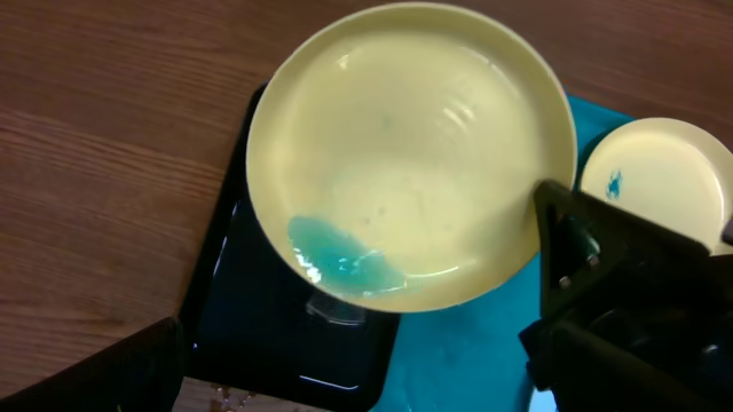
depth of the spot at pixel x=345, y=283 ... 24.3 cm
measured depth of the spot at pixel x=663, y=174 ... 42.0 cm
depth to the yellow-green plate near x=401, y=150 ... 21.6 cm
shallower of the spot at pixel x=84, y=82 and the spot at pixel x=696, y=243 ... the spot at pixel x=696, y=243
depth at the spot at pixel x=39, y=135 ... 34.7 cm
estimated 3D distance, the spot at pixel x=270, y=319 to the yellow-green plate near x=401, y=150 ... 22.6 cm
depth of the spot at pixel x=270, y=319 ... 35.3 cm
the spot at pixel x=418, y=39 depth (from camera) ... 19.0 cm
